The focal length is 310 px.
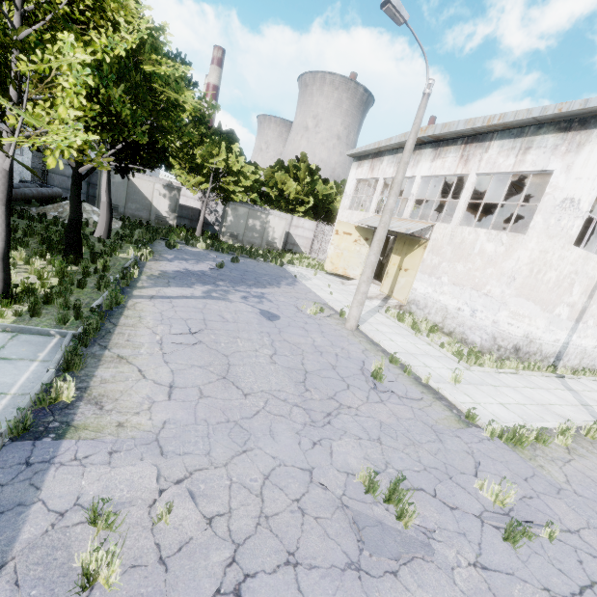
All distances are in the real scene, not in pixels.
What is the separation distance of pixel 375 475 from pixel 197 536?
277 centimetres

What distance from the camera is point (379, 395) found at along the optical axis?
7.58 metres

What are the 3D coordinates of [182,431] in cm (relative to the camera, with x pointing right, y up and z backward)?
(-180, -207, -480)

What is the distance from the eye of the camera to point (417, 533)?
13.5 feet

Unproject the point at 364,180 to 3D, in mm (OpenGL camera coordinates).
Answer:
(5904, 10566, -27771)

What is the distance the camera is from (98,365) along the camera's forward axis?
19.2 ft

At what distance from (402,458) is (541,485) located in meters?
2.88

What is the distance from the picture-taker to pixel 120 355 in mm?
6346

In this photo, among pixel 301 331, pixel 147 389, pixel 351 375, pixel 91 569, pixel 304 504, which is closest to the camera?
pixel 91 569

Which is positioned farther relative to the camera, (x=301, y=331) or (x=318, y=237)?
(x=318, y=237)

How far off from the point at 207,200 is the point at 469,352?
68.5ft

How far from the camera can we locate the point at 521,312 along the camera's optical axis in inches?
490

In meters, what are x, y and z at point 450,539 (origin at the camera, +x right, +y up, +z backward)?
(2.09, -3.31, -4.17)

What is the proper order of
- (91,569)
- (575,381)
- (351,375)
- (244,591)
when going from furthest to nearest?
(575,381) → (351,375) → (244,591) → (91,569)

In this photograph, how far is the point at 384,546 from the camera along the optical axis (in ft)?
12.0

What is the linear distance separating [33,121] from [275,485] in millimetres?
6653

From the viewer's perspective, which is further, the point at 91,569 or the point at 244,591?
the point at 244,591

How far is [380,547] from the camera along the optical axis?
362 cm

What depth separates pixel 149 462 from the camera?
13.5 feet

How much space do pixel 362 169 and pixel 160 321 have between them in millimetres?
22434

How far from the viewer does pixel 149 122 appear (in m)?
10.7

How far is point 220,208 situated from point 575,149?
25004 mm

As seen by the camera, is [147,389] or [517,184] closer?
[147,389]
